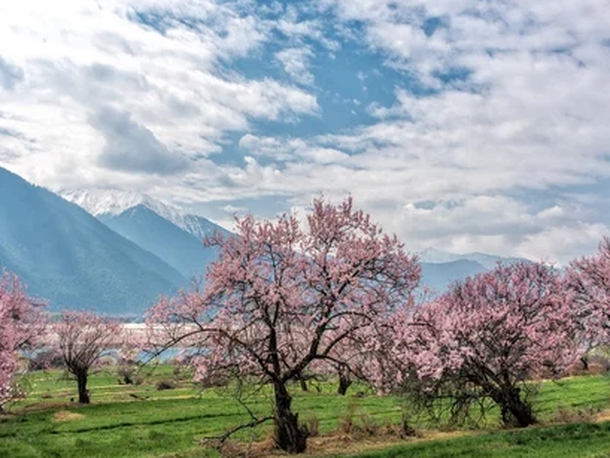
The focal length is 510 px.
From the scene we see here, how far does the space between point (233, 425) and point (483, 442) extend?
54.3 feet

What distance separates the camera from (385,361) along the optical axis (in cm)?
2022

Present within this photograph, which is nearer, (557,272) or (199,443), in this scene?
(199,443)

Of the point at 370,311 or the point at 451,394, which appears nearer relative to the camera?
the point at 370,311

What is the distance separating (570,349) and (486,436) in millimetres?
11391

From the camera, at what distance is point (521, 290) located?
29213 mm

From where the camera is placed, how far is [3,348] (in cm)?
3797

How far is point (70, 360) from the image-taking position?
46.6 metres

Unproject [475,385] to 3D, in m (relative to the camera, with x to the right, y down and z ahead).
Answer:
(8.81, 8.21, 26.68)

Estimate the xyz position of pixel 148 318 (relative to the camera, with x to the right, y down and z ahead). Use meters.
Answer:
(-6.12, 3.50, 19.18)

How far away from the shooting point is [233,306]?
1905cm

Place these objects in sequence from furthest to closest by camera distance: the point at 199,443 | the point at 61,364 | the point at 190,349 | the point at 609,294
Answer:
the point at 61,364, the point at 609,294, the point at 199,443, the point at 190,349

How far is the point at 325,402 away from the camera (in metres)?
46.7

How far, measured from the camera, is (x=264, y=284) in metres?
18.4

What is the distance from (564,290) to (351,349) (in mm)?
21478

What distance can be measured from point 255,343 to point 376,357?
4675mm

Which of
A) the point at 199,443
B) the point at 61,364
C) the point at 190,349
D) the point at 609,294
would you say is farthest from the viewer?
the point at 61,364

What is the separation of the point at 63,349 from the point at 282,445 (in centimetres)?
3712

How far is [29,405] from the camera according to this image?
4325cm

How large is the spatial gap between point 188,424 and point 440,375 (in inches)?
705

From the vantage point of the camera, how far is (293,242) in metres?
20.0

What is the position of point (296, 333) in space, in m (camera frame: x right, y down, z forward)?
(-0.39, 4.30, 20.55)
